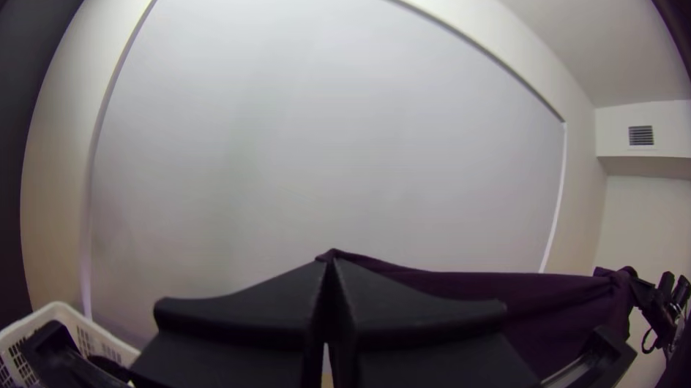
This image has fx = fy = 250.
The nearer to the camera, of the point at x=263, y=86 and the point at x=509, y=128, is the point at x=263, y=86.
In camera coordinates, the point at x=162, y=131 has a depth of 20 in.
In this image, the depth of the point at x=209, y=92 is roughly 21 in.
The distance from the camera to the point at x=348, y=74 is 24 in.
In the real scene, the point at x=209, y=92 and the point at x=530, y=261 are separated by 53 in, point to point.
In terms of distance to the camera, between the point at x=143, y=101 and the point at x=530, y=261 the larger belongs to the point at x=530, y=261.
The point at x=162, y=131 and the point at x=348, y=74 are 20 in apart.
